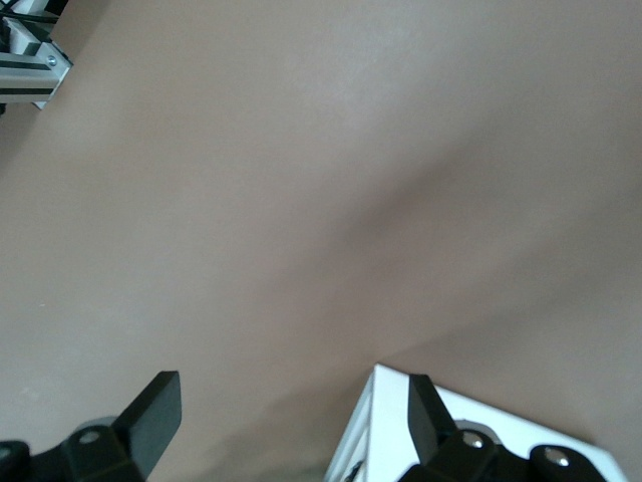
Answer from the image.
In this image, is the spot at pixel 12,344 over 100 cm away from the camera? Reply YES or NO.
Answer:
NO.
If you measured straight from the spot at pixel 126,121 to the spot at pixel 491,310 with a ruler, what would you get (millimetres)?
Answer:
About 532 mm.
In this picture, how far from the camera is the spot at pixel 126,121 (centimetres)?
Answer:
About 49.5 cm.
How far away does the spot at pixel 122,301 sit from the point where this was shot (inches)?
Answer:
About 23.8 in.
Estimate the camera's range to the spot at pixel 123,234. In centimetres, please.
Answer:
About 55.9 cm.
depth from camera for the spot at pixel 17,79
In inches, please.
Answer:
About 16.7 in.
